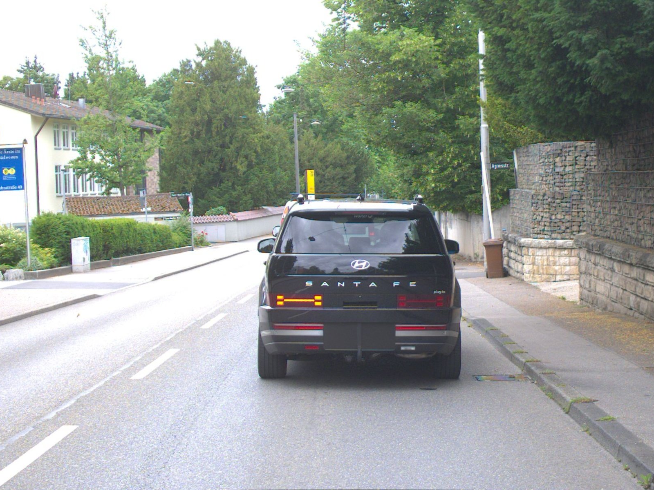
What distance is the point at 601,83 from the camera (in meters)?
14.4

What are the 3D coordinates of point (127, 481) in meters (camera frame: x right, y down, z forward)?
(-1.17, 1.39, 8.28)

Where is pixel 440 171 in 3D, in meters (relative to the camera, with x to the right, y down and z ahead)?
(3.55, -2.27, 43.70)

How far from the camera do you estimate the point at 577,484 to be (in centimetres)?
821

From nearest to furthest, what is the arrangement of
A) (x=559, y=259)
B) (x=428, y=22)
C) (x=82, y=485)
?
(x=82, y=485)
(x=559, y=259)
(x=428, y=22)

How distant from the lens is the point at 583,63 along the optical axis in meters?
14.5

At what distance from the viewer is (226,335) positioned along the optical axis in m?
18.3

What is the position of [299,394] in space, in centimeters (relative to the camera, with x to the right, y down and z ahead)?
(-25, 130, 1227)

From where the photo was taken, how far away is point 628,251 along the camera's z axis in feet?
62.9

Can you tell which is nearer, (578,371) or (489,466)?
(489,466)

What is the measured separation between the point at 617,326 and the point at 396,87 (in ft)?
84.3

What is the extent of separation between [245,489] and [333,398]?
13.4 ft

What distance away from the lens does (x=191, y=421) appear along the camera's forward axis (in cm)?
1065

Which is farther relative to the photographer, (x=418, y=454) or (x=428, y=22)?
(x=428, y=22)

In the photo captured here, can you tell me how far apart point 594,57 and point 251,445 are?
21.5 feet

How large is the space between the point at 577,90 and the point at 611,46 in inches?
103

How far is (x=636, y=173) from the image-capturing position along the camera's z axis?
1978 cm

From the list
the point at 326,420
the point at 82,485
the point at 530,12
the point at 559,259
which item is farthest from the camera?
the point at 559,259

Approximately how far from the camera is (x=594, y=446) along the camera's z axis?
9.41 meters

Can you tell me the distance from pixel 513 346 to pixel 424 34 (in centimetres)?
2817

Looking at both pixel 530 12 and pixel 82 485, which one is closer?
pixel 82 485

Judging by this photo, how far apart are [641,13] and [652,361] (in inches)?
135

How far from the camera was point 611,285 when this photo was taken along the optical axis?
829 inches
